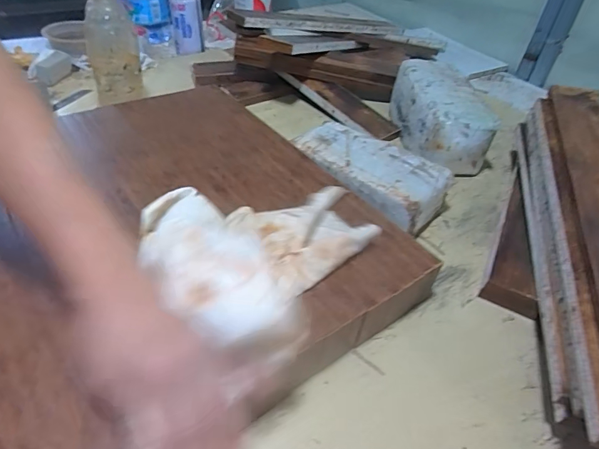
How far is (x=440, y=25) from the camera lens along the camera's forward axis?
1.204 m

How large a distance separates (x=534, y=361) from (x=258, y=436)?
28.3 cm

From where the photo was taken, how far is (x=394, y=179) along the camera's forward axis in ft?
1.722

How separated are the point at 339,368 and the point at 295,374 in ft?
0.159

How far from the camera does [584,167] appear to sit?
44.0 centimetres

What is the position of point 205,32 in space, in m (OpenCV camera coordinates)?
(-0.239, -0.490, 1.062)

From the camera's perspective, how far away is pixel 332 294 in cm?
37.9

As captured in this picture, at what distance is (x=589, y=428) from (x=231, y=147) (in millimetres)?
457

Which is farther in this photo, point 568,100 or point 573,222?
point 568,100

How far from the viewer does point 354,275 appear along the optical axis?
40.1 cm

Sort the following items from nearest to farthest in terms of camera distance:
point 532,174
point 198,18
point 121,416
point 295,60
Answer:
point 121,416 < point 532,174 < point 295,60 < point 198,18

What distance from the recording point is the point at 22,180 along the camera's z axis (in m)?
0.274

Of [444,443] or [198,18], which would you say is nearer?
[444,443]

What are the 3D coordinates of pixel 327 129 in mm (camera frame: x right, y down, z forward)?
(41, -139, 612)

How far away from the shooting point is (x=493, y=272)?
0.459m

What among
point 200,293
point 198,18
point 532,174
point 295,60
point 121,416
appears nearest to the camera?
point 121,416

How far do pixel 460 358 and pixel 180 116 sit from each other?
48.3 cm

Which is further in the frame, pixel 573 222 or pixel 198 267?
pixel 573 222

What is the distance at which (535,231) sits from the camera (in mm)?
495

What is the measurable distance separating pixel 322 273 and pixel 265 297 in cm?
10.4

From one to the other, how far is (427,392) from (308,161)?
0.304 metres

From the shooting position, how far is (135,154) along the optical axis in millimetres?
517

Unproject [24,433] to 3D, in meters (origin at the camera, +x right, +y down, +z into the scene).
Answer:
(-0.177, 0.135, 0.268)
